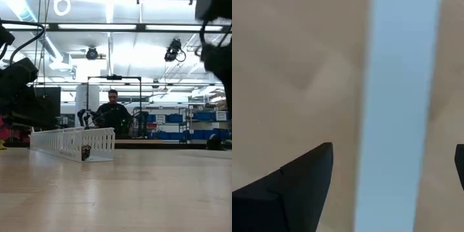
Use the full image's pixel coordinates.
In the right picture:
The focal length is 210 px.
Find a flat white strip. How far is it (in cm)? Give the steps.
Location: (397, 97)
Endpoints: (363, 113), (426, 118)
Size in the image = sqrt((426 - 363)**2 + (118 - 113)**2) = 63 px
Physical size ~ 5.3 cm
Distance = focal length * physical size / size in the image = 210 * 5.3 / 63 = 17.7 cm
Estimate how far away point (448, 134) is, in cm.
17.8
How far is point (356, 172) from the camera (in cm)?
18.3
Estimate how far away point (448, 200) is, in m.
0.185
